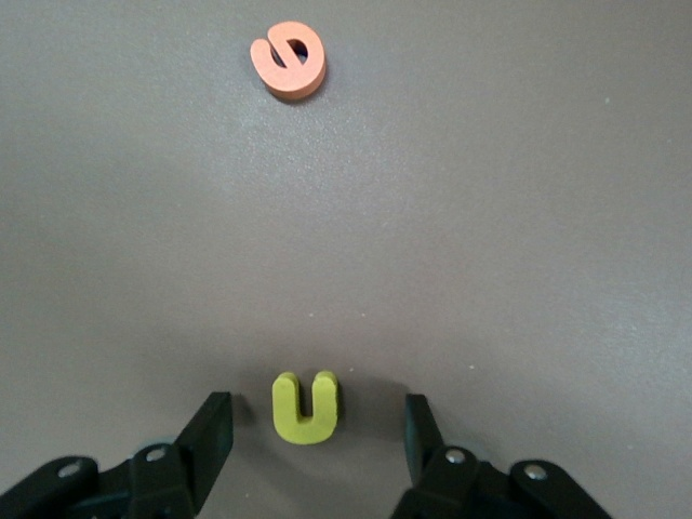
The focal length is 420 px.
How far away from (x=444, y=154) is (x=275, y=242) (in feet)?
0.24

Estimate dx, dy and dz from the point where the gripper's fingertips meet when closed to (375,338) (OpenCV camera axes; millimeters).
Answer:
(21, -31, -7)

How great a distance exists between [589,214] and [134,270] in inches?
6.85

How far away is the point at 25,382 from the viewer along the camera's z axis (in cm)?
16.1

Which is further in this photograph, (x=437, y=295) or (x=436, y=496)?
(x=437, y=295)

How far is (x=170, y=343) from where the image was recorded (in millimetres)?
159

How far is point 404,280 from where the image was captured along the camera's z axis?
15.7 cm

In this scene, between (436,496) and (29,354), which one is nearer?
(436,496)

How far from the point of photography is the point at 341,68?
0.16 m

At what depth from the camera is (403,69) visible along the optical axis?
6.23 inches

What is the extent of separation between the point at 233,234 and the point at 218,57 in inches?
2.69

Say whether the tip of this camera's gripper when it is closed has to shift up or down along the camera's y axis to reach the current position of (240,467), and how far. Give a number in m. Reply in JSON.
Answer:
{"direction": "down", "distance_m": 0.019}

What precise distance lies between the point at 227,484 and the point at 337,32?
178 mm

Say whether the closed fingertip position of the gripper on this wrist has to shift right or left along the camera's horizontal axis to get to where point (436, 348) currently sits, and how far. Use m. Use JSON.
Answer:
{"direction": "right", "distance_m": 0.044}

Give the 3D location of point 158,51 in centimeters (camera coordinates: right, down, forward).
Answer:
(-7.4, -8.1, 16.1)

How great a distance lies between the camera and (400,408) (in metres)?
0.16

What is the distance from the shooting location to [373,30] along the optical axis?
0.521ft

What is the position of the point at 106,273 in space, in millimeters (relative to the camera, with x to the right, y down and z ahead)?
(-93, 5, 160)

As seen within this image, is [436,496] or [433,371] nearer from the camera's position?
[436,496]

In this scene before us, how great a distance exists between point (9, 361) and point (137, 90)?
4.59 inches

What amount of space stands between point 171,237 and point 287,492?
0.350 feet

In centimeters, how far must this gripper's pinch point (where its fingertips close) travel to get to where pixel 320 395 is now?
1.8

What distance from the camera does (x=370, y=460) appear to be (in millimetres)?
157

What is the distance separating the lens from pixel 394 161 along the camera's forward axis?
0.518ft

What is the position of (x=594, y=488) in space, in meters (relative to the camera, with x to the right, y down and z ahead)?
(0.091, 0.084, 0.154)
